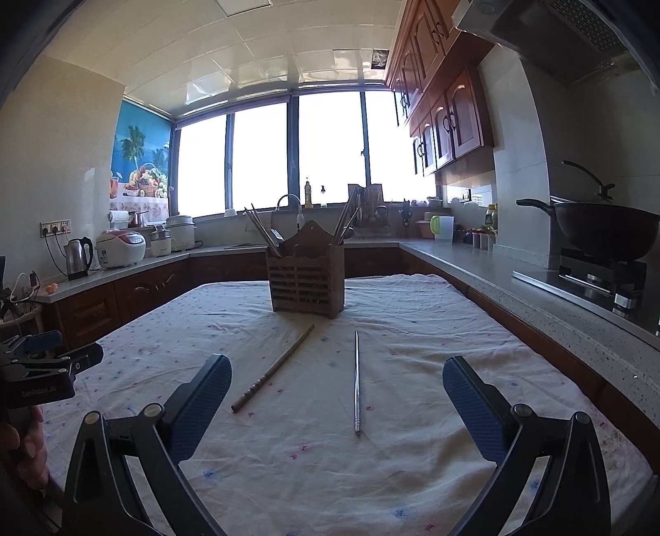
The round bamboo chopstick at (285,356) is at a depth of 33.2 centimetres.
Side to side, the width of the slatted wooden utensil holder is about 15.9 centimetres.
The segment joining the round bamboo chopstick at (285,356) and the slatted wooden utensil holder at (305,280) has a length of 18.9 centimetres.
